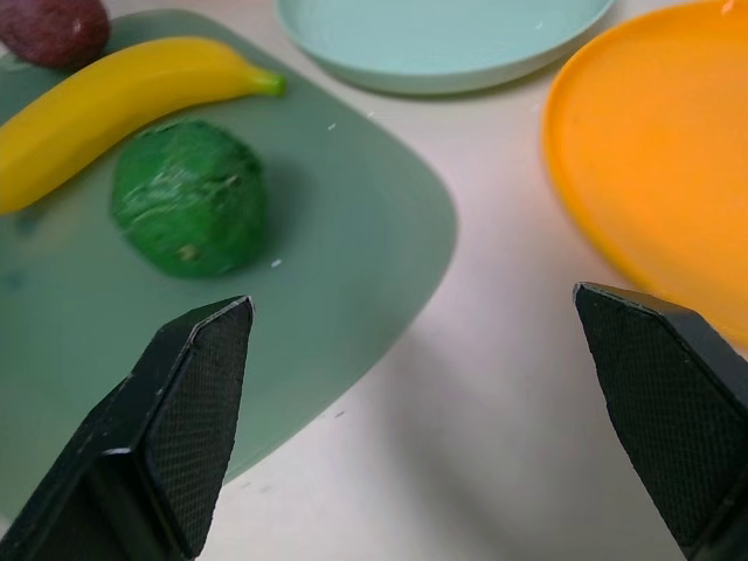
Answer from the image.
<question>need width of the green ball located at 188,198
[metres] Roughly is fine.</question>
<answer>Approximately 0.06 metres</answer>
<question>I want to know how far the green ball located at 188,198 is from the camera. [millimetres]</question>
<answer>Approximately 157 millimetres</answer>
